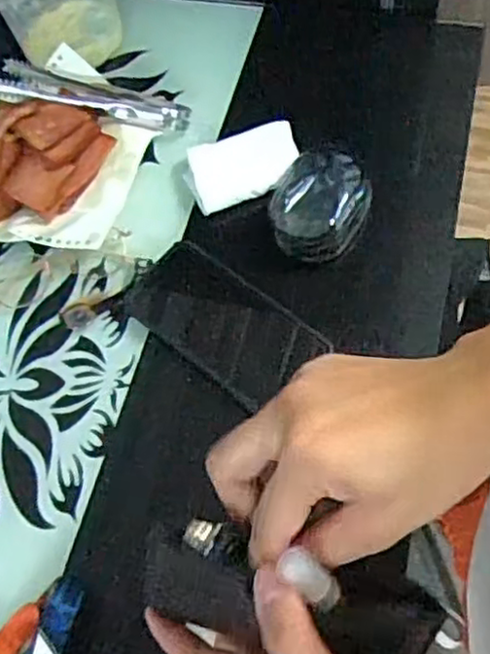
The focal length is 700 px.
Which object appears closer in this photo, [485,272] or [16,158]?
[16,158]

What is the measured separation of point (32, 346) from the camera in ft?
1.959

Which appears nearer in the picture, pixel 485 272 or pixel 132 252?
pixel 132 252

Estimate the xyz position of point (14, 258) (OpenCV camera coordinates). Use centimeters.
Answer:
(-20.5, -6.1, 62.6)

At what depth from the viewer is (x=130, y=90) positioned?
683 mm

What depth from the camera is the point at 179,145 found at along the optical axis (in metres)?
0.674

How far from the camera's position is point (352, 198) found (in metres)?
0.587

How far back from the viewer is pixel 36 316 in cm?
61.0

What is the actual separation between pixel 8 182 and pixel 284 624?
0.475 m

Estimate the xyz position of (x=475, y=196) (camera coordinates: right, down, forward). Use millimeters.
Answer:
(495, -281, 1480)

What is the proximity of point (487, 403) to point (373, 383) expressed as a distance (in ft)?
0.144

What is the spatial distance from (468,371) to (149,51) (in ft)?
1.870

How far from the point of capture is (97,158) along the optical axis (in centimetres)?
62.4

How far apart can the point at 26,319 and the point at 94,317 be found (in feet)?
0.207

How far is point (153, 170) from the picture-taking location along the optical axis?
2.193ft

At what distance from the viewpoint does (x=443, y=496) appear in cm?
27.3

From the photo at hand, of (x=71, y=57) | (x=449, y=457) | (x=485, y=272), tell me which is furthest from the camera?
(x=485, y=272)

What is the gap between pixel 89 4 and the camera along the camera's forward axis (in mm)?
737

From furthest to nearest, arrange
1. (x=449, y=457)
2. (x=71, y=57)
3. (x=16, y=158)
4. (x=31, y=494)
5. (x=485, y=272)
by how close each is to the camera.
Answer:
(x=485, y=272)
(x=71, y=57)
(x=16, y=158)
(x=31, y=494)
(x=449, y=457)

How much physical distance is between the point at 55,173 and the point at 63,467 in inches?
9.90

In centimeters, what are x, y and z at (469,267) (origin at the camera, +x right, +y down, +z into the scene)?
(32.9, -8.8, 102.0)

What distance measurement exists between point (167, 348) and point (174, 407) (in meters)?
0.050

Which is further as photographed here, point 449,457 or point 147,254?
point 147,254
